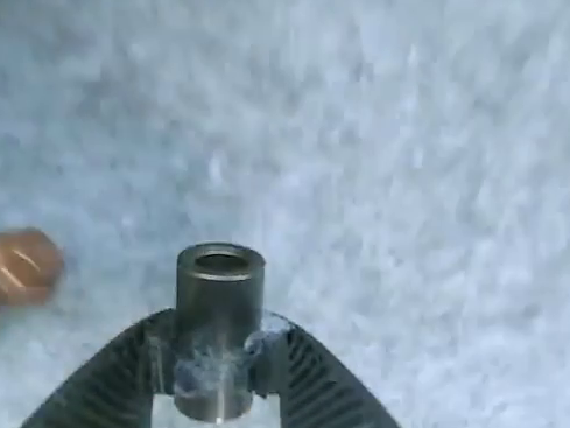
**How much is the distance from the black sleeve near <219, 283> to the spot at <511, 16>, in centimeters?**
9.5 centimeters

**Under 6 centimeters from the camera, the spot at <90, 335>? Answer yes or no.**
no

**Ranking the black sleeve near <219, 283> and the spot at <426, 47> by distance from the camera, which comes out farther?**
the spot at <426, 47>

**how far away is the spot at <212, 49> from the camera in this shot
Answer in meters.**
0.129 meters

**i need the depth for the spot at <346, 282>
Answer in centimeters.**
14.0 centimeters

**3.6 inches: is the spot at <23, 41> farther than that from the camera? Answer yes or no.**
yes

